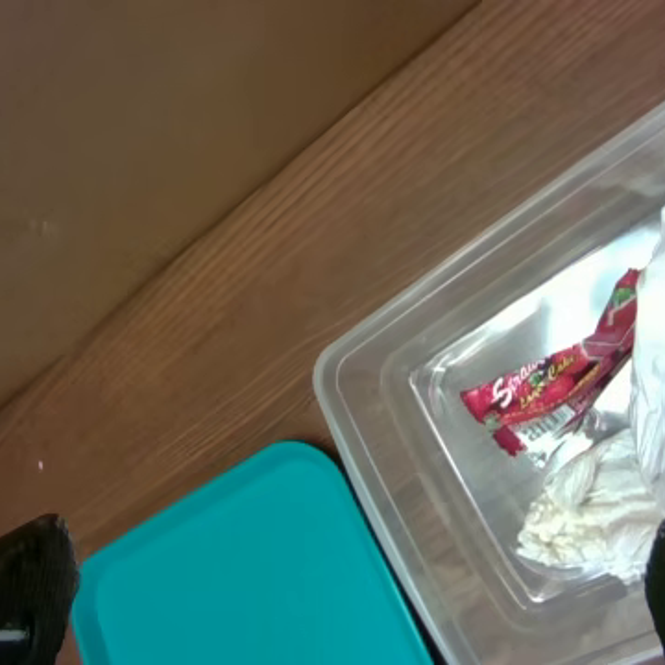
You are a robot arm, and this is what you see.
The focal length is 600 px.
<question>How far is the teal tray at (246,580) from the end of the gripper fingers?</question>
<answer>0.395 m</answer>
